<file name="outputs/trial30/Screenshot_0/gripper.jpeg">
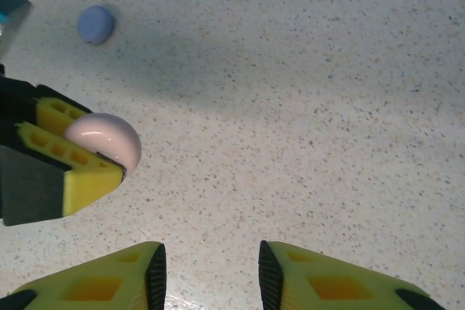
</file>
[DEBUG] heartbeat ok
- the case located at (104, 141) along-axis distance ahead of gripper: 10 cm
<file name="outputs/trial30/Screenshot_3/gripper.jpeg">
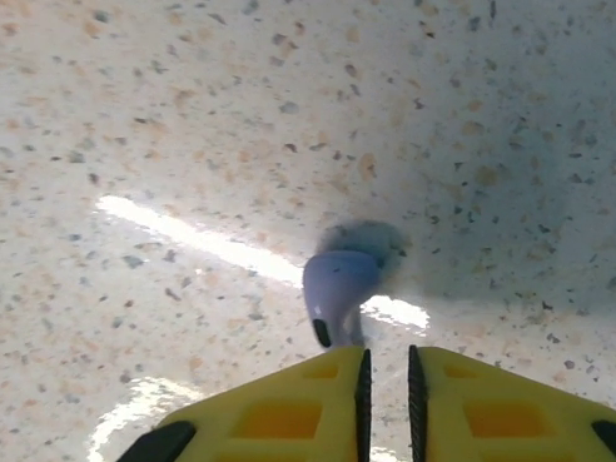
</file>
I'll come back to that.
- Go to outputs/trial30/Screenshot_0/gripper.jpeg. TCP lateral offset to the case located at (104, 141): left 6 cm
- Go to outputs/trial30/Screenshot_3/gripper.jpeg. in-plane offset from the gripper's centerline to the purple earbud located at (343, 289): left 1 cm, then up 1 cm
